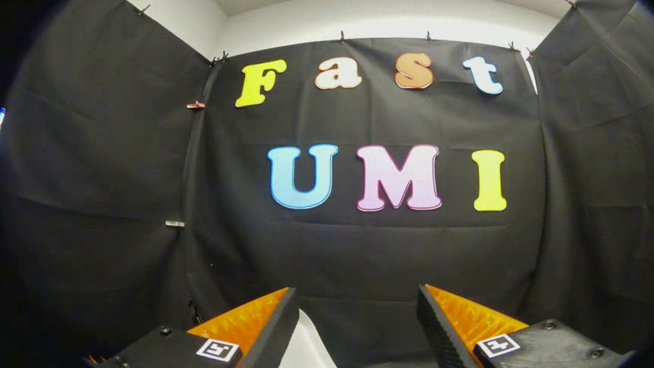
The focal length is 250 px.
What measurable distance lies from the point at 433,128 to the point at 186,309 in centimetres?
163.0

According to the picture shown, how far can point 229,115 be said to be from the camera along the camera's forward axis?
4.400 ft

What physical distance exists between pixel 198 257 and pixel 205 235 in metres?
0.14

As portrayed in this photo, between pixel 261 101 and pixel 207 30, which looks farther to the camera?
pixel 207 30

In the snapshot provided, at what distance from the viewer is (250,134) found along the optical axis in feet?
4.11

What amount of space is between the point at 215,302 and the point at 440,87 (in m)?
1.74

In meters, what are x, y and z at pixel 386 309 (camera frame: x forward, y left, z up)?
(0.878, -0.227, -0.592)

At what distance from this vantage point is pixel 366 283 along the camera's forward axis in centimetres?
91.8

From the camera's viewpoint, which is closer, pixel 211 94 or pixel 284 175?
pixel 284 175

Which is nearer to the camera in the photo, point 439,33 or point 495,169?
point 495,169

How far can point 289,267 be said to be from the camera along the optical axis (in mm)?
1001

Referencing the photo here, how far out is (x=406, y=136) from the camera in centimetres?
106.3

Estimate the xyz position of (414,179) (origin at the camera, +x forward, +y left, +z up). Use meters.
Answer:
(0.987, -0.358, 0.020)

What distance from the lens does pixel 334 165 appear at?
108.8 cm

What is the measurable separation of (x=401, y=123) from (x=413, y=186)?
0.35 metres

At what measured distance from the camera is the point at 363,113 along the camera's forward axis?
115.4cm

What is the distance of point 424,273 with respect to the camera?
87.3cm

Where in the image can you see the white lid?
(306,356)
